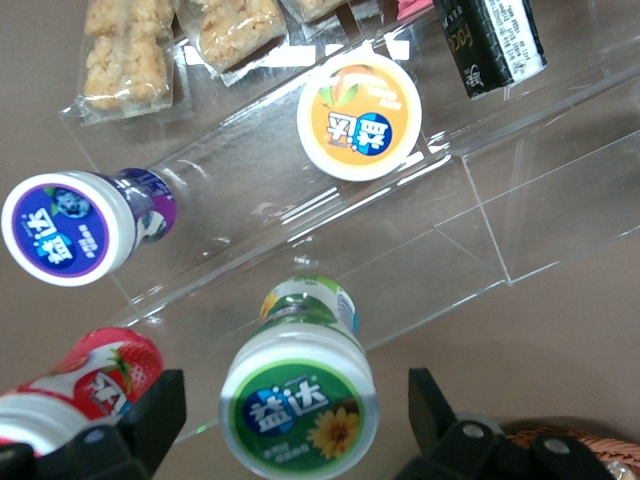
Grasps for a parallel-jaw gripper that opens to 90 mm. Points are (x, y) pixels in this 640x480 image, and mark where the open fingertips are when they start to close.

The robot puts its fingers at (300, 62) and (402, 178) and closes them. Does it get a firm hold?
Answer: Yes

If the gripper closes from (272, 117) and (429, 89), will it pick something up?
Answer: Yes

